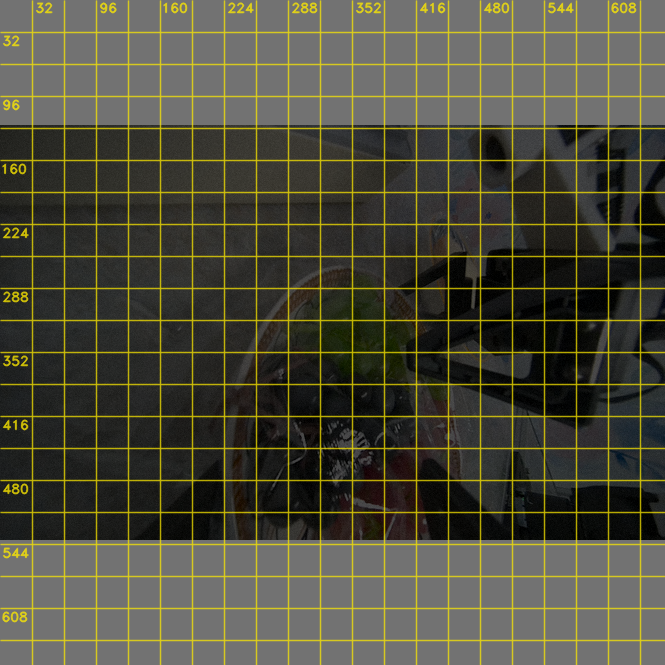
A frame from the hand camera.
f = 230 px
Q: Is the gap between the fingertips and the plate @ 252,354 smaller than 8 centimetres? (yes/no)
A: Yes.
